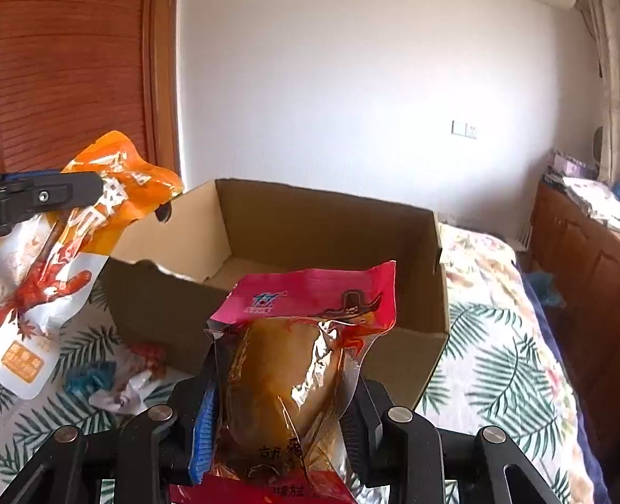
<question>70 cm — is the cardboard box located at (329, 235) closer than that to the camera? Answer yes or no.</question>
<answer>Yes.</answer>
<question>How far does the camera sit from the spot at (214, 202)? I need it in cm. Answer in a sentence.</question>
<answer>The distance from the camera to the spot at (214, 202) comes out to 43.5 cm.</answer>
<question>Find the bedspread and give the pixel.</question>
<answer>(491, 367)</answer>
<question>Where in the image do you see the chicken-feet pouch, and how far from the camera (in cm)?</question>
<answer>(40, 266), 12.1 cm</answer>
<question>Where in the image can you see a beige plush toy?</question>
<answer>The camera can't see the beige plush toy from here.</answer>
